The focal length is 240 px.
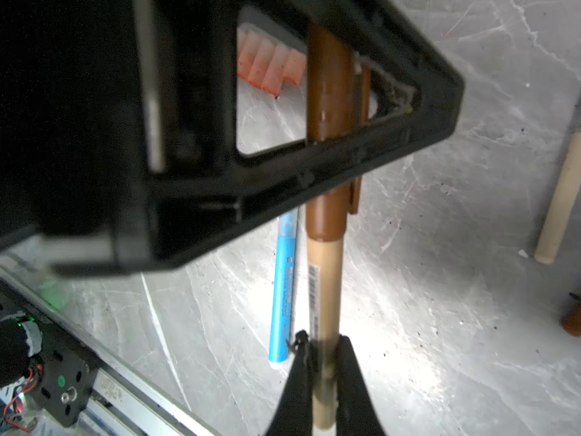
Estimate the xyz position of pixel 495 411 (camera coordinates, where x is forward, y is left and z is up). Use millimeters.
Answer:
(153, -138, -123)

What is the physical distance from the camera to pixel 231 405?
0.226m

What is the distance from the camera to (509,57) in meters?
0.152

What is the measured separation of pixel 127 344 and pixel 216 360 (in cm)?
10.5

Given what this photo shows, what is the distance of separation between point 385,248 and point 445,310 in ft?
0.186

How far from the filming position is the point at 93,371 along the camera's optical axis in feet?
0.905

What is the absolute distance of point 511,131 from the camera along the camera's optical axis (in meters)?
0.151

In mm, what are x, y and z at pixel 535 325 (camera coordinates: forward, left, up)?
(145, -162, -66)

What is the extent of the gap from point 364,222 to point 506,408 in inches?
5.86

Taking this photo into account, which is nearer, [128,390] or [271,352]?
[271,352]

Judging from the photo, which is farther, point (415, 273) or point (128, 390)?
point (128, 390)

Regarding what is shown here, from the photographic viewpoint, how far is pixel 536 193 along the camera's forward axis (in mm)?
146

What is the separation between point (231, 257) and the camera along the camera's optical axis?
228 millimetres

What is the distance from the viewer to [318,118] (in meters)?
0.061

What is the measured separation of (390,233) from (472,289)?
0.214 feet

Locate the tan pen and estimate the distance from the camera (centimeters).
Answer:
[325,287], 7.6 centimeters

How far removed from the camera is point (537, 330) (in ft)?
0.476

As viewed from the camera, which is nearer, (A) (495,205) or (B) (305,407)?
(B) (305,407)
